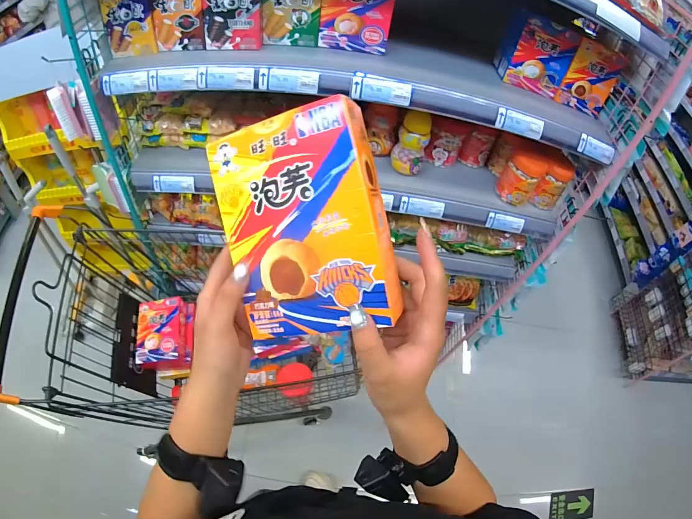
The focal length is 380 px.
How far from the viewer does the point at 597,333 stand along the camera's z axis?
5.659 ft

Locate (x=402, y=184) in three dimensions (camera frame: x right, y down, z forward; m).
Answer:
(0.118, -0.155, 0.782)

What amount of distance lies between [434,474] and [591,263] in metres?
2.16

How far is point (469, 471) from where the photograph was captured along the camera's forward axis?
33.5cm

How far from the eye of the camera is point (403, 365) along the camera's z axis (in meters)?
0.26

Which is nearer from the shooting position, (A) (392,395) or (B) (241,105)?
(A) (392,395)

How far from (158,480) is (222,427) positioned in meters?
0.09

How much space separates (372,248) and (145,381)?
804mm

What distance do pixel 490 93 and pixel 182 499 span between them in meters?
0.72

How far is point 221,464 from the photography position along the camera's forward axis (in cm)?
28.2

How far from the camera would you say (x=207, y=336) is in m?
0.27

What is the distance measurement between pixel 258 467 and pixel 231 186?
1330mm

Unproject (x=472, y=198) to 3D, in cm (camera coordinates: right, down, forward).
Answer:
(27.6, -13.5, 80.0)

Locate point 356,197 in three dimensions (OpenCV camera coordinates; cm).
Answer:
(0.7, -4.0, 24.5)

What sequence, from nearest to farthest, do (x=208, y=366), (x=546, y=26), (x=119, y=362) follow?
(x=208, y=366) → (x=546, y=26) → (x=119, y=362)

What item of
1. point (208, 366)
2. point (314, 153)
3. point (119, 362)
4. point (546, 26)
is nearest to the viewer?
point (314, 153)

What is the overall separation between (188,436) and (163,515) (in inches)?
3.51

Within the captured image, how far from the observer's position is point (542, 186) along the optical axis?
76.8cm

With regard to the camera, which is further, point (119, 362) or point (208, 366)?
point (119, 362)

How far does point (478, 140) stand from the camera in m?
0.80

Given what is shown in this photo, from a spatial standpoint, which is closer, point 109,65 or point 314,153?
point 314,153

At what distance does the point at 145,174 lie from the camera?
2.383 ft

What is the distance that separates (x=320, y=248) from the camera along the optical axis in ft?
0.85
